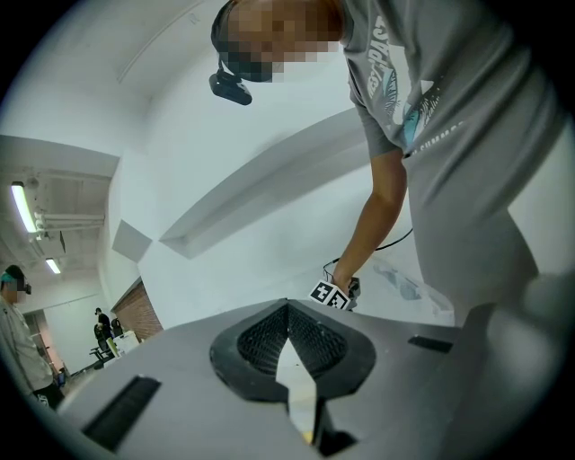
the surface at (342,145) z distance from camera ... 48.3 centimeters
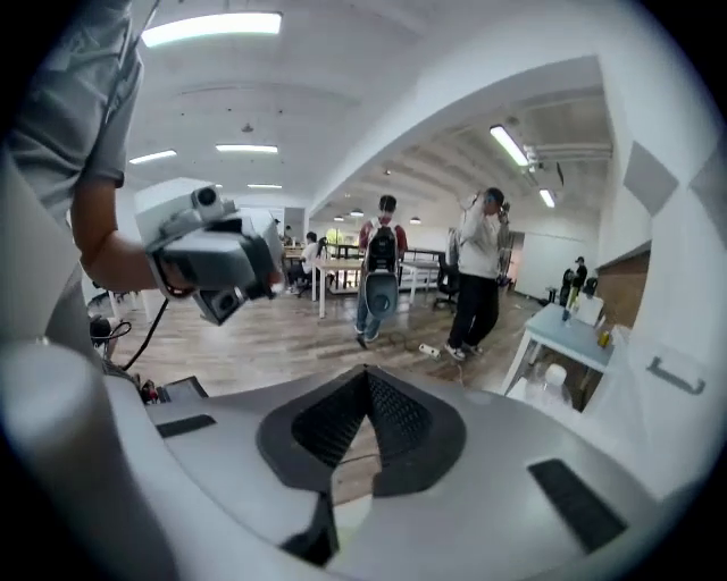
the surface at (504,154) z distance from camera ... 265.2 centimeters
